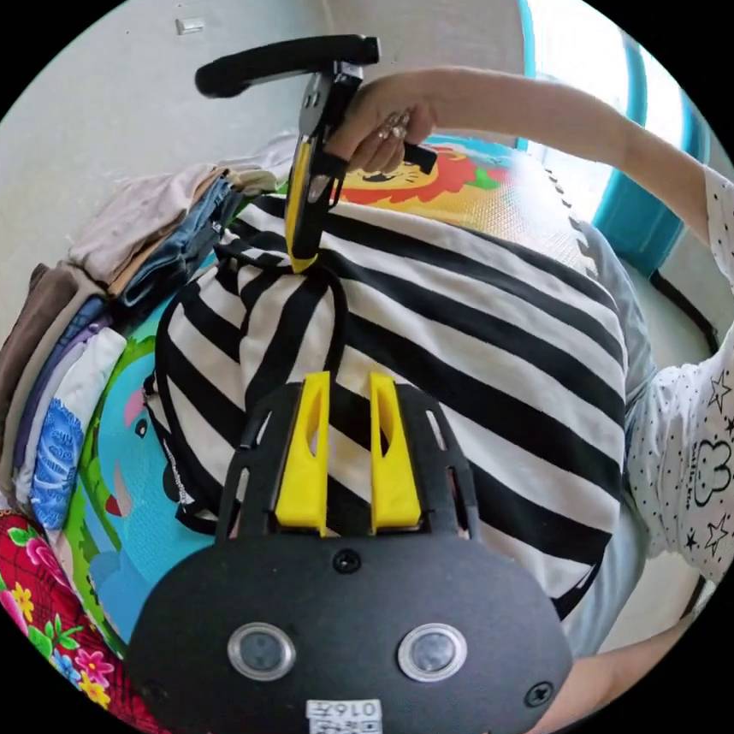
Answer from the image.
Tell me how far into the scene point (436, 470) sits, measured from the camera. (Unit: centimeters) Just the number.
7.3
In this picture, how far from the camera is point (343, 483)? (Unit: centimeters) Just the number.
17.4
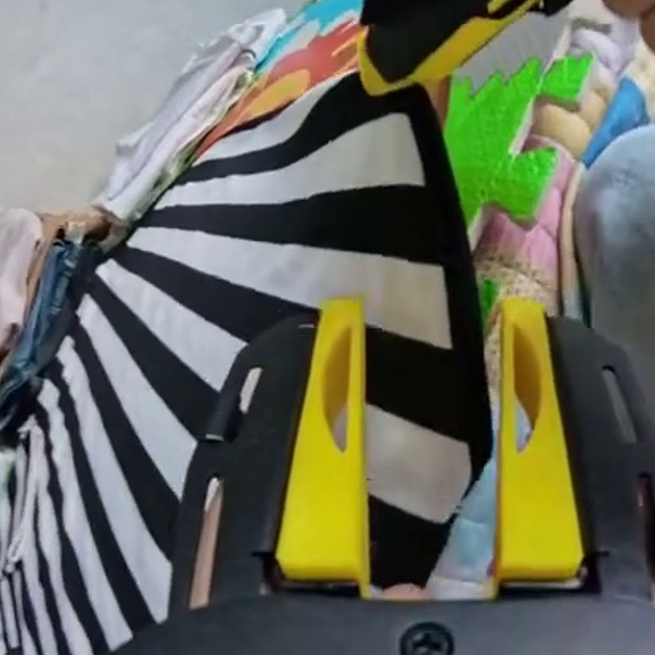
Tell me how far into the scene point (627, 121) sits, measured from the camera. (Unit: centimeters) Just the number.
27.3
In this picture, how far from the camera is point (597, 254)? (Unit: centimeters) Just the number.
23.8
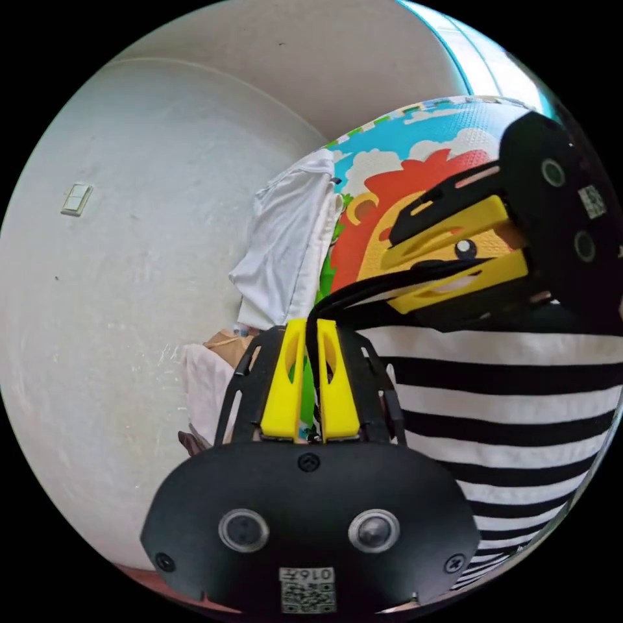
Tell me how far into the scene point (305, 454) sits, measured from the camera. (Unit: centimeters) Just the number.
4.8
In this picture, how far from the camera is point (304, 474)? (Unit: centimeters) Just the number.
4.2
